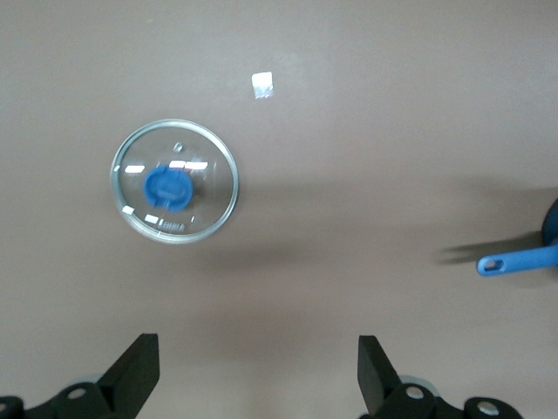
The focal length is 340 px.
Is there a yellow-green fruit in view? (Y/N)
N.

